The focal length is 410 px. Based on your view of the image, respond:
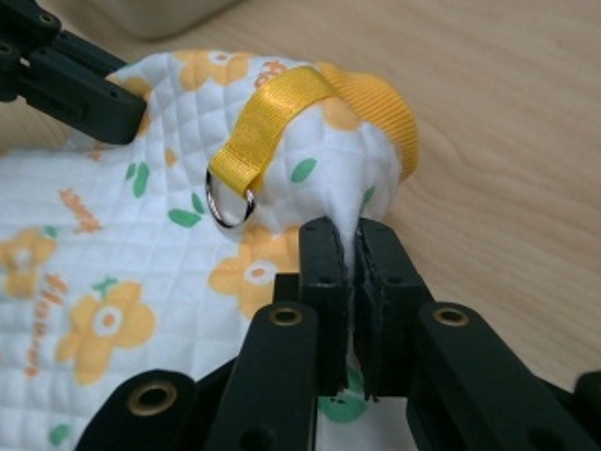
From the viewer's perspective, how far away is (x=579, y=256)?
0.506 ft

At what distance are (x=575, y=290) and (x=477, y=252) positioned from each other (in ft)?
0.117

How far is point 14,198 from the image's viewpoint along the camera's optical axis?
0.495 feet

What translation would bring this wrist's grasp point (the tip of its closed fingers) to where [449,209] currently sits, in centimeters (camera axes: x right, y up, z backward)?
(5.4, 1.5, -6.4)

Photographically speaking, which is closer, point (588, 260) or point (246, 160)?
point (246, 160)

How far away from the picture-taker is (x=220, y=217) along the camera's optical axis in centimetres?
11.9

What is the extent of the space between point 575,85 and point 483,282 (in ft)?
0.425

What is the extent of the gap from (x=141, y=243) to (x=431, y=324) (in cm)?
8.8

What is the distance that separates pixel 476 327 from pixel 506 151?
149 mm

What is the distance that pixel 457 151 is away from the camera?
194 millimetres

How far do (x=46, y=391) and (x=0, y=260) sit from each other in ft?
0.159

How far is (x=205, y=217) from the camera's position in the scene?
126 mm

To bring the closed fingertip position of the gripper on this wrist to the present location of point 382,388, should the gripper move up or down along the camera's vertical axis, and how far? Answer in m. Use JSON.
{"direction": "down", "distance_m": 0.023}

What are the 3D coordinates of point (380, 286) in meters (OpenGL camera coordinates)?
(0.015, -0.012, -0.077)

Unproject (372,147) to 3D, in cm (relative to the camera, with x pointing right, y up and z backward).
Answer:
(1.9, 2.1, -10.9)

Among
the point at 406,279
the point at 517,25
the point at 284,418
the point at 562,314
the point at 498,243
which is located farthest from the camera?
the point at 517,25

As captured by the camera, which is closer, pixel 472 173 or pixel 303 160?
pixel 303 160

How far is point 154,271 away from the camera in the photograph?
0.108m

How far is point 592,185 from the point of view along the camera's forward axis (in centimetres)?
17.1

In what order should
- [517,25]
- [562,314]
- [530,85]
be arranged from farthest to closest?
[517,25] > [530,85] > [562,314]

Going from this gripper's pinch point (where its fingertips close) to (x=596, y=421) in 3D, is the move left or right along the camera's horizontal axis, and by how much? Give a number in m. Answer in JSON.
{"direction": "right", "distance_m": 0.028}

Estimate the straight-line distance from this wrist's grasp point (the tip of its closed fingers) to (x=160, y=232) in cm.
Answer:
5.5

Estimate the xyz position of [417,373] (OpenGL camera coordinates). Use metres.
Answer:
(0.021, -0.027, -0.074)

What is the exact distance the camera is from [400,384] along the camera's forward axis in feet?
0.258

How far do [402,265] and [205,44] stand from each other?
0.263 metres

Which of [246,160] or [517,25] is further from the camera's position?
[517,25]

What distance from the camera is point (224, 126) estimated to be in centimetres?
12.2
